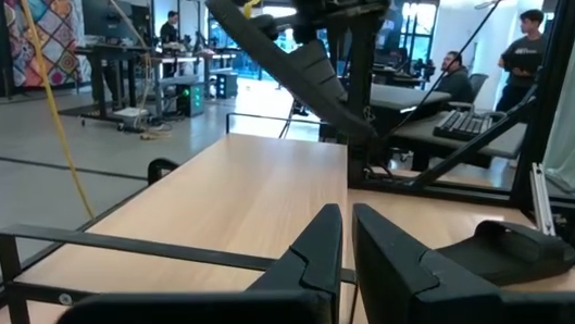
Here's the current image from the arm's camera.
Q: For this image, determine the depth of the spot at pixel (562, 156). Tell me briefly.
A: Maybe 3.40 metres.
Q: For this image, determine the depth of the spot at pixel (559, 91). Tell me briefly.
A: Maybe 0.65 metres.
Q: For this image, determine the depth of the spot at pixel (8, 158). Tell me briefly.
A: Maybe 3.26 metres.
